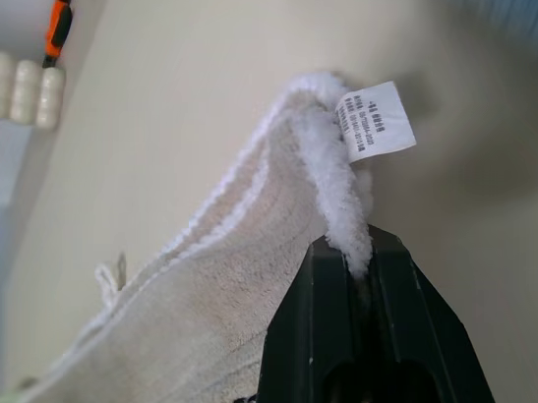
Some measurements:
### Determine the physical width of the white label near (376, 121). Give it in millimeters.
16

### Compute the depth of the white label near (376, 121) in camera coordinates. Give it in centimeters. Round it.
9

